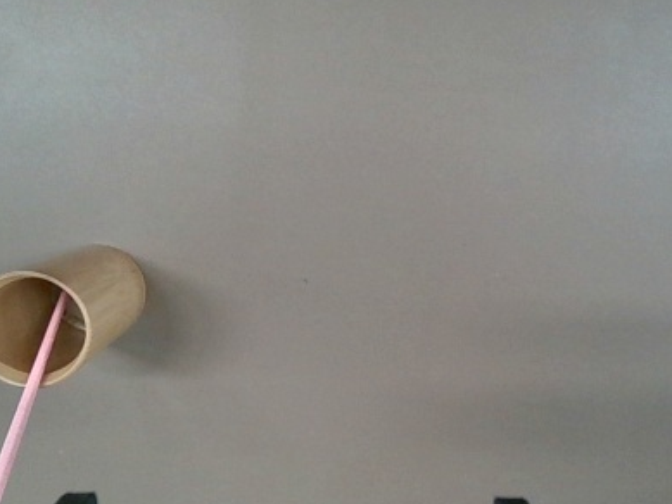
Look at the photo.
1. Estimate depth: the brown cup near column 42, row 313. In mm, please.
520
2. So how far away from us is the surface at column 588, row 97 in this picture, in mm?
528
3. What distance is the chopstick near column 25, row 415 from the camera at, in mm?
411
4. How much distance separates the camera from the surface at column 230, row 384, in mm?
568
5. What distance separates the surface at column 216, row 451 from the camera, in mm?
577
